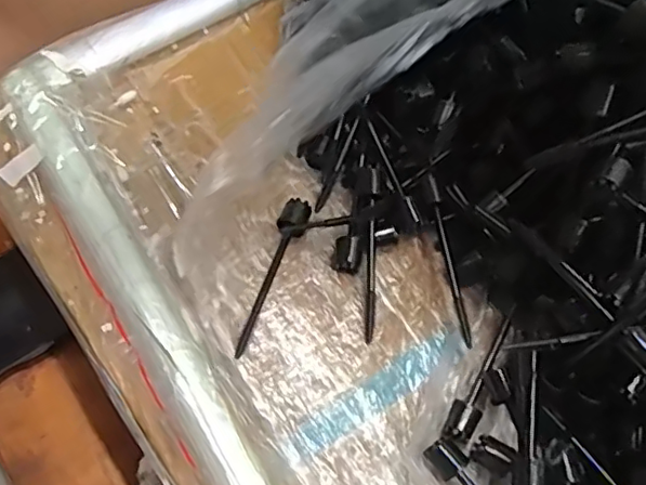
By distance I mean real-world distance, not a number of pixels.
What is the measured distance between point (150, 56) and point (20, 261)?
18.0 cm

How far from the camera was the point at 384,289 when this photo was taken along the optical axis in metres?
0.318

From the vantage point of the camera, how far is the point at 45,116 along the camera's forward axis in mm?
318

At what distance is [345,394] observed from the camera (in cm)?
29.0

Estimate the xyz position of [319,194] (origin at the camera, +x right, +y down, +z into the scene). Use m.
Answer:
(-0.002, -0.025, 0.334)

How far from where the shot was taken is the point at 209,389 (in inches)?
10.46

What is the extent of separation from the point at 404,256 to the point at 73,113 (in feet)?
0.616

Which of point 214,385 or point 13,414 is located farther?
point 13,414

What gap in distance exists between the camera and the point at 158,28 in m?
0.357

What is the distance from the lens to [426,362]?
0.303 metres

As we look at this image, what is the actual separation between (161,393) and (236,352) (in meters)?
0.039

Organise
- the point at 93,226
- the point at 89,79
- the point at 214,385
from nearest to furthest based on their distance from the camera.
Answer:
the point at 214,385
the point at 93,226
the point at 89,79

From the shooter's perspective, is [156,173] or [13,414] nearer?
[156,173]

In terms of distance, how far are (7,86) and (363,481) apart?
0.876 ft

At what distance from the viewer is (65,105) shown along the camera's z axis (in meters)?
0.323

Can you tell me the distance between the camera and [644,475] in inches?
10.23

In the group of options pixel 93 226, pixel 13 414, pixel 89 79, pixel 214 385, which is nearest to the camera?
pixel 214 385

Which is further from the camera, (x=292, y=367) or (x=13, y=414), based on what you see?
(x=13, y=414)

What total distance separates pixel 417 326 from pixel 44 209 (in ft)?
0.638

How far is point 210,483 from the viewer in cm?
25.4

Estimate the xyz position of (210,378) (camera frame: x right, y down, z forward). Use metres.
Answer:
(-0.050, 0.060, 0.270)

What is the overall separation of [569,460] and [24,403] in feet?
1.071

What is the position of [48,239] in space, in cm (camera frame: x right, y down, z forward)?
(-13.6, -0.1, 30.4)
